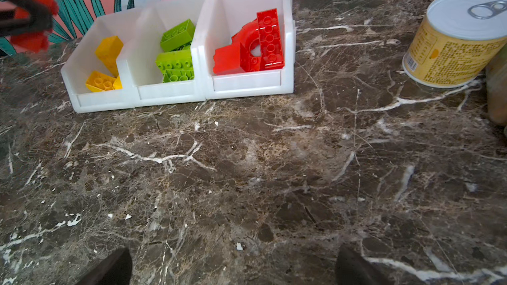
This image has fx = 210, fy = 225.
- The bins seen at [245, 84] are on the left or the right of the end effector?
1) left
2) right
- 2
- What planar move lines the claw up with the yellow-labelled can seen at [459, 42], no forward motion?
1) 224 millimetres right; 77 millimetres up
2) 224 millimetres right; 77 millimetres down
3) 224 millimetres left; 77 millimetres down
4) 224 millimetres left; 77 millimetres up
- 1
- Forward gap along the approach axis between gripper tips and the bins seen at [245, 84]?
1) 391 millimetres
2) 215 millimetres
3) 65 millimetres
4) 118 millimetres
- 2
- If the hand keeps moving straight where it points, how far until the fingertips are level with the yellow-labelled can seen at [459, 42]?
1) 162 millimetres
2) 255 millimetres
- 1
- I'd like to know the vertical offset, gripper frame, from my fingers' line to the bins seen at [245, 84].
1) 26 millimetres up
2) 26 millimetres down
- 1
